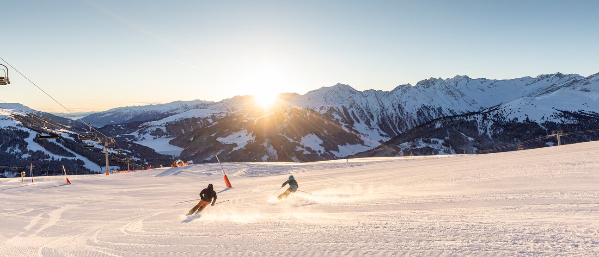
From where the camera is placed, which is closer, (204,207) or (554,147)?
(204,207)

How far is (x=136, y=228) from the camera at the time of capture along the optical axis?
1015 centimetres

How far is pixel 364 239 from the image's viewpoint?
638cm

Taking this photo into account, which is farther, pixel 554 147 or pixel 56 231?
pixel 554 147

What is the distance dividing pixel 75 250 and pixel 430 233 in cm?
844

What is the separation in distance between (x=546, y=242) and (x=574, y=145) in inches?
1092

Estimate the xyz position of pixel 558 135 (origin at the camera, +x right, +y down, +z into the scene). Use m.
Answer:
(43.60, 1.17, 53.75)

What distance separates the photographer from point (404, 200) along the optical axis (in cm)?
1047

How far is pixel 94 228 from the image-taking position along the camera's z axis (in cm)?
1084

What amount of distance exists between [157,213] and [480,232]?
11.9 m

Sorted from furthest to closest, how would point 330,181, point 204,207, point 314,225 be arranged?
point 330,181 → point 204,207 → point 314,225

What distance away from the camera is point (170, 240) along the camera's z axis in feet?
26.3

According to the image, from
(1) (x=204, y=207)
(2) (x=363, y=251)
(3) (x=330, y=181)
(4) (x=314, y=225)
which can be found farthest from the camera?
(3) (x=330, y=181)

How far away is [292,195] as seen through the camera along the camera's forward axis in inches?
570

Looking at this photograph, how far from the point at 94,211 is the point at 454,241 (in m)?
15.6

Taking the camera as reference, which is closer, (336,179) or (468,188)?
(468,188)

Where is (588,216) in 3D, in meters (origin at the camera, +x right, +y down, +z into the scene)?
(5.89, 1.80, 6.50)

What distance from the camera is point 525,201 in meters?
8.46

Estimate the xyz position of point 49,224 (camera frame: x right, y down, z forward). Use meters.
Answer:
(-9.66, 3.70, 12.33)

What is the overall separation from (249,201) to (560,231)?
11.5 meters

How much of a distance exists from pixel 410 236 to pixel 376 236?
0.66 m

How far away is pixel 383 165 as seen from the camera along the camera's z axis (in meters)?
30.8

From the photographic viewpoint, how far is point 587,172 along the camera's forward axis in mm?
11914
